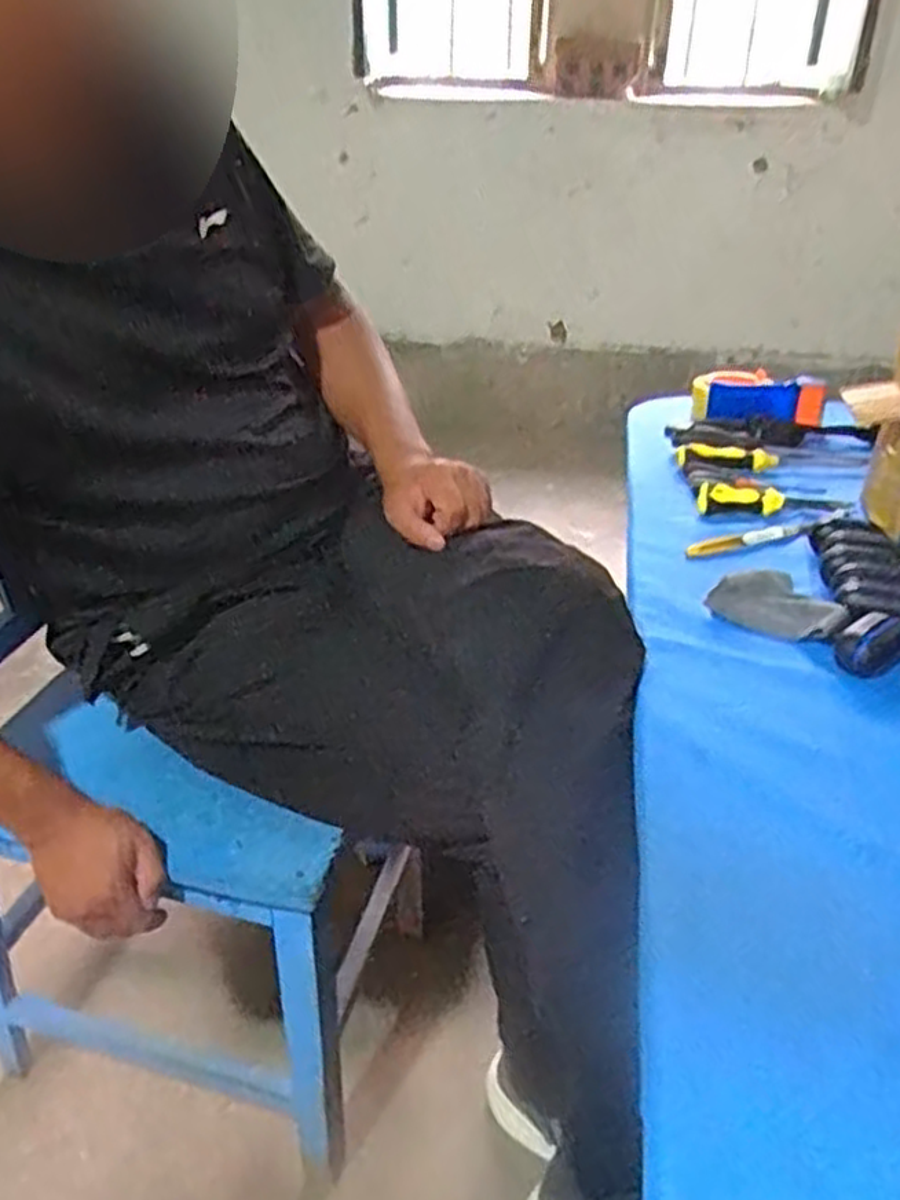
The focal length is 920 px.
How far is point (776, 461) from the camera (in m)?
1.072
